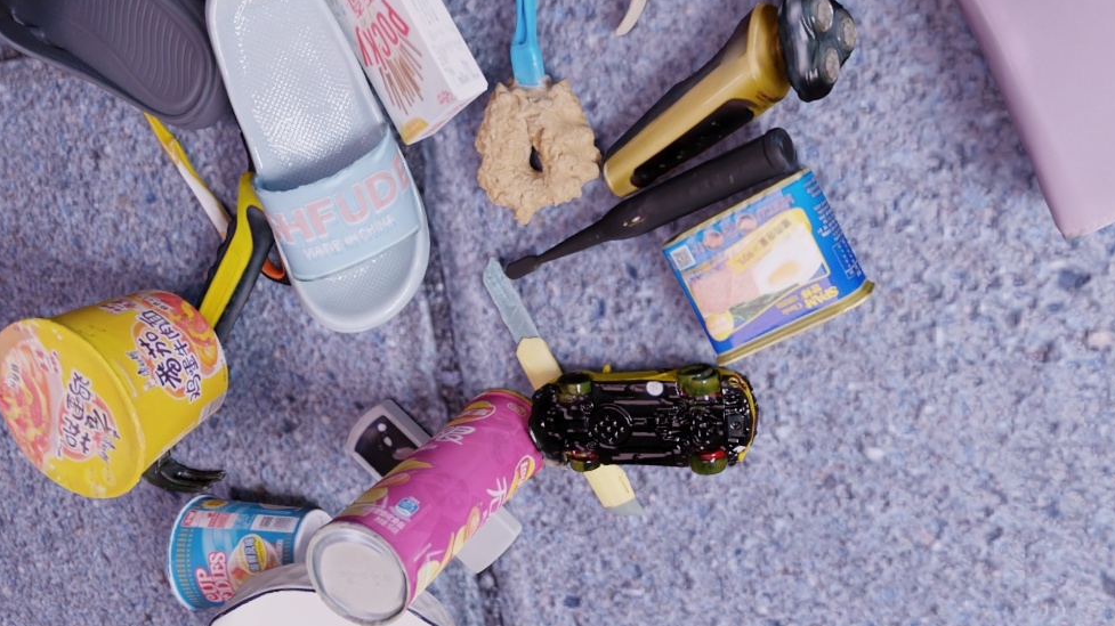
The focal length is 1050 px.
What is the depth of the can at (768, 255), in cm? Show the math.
Edges: (691, 306), (842, 230)
Real size across the view ≈ 10.1 cm
Size in the image = √((842 - 691)² + (306 - 230)²) = 169 px
Distance = focal length · real size / size in the image = 1050 · 10.1 / 169 = 62.8 cm
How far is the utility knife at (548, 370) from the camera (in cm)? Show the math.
Edges: (484, 269), (629, 514)
Real size across the view ≈ 20.0 cm
Size in the image = √((629 - 484)² + (514 - 269)²) = 285 px
Distance = focal length · real size / size in the image = 1050 · 20.0 / 285 = 73.7 cm
